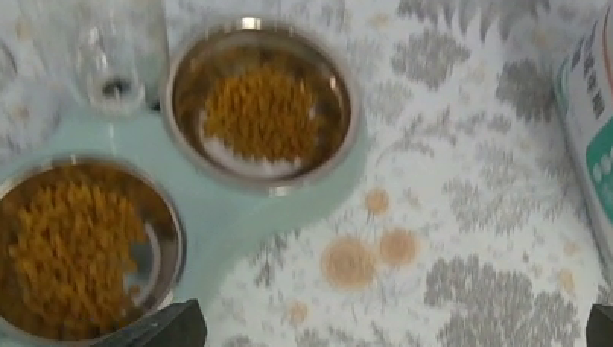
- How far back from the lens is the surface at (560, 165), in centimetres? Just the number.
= 54.1
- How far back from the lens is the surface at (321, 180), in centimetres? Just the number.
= 44.2
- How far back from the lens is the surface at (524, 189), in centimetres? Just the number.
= 52.6
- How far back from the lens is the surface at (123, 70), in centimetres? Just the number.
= 41.8
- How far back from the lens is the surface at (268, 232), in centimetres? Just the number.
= 46.1
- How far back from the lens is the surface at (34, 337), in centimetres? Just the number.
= 38.6
